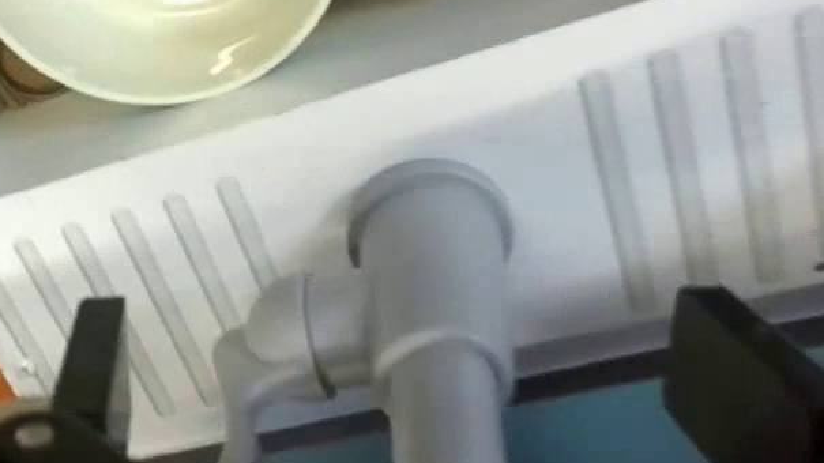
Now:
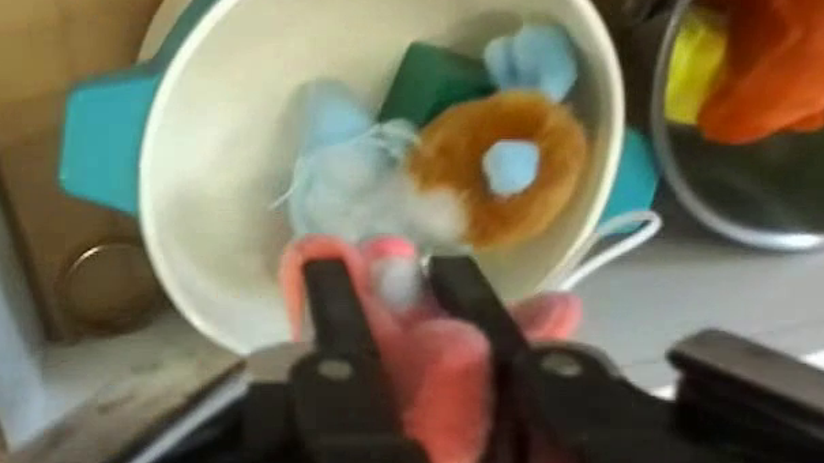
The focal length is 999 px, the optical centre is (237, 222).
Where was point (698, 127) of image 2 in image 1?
out of view
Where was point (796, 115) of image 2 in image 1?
out of view
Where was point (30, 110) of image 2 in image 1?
out of view
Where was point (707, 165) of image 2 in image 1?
out of view
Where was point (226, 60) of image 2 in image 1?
out of view
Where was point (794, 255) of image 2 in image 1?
out of view
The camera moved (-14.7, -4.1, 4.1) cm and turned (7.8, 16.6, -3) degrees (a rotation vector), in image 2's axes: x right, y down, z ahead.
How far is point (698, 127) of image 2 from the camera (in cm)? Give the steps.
In image 1: out of view, so can't triangulate
Depth by eye ≈ 27.8 cm
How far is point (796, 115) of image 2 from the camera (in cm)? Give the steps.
In image 1: out of view, so can't triangulate
Depth by eye ≈ 26.8 cm
